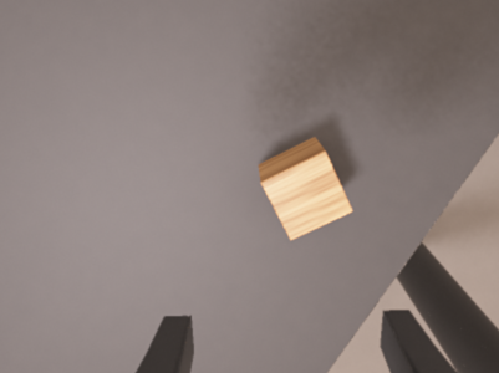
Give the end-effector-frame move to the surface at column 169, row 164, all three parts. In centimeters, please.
Left: 6.8 cm, then up: 1.9 cm, then forward: 16.3 cm.
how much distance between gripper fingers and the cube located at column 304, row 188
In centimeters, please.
About 12.5 cm.
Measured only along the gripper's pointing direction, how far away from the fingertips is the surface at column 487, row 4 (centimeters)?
About 17.0 cm.
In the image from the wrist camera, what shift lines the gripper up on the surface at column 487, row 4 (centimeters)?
Right: 13.3 cm, then up: 11.7 cm.
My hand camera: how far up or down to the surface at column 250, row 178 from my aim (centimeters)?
Up: 0.8 cm.
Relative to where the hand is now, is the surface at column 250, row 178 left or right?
Left.
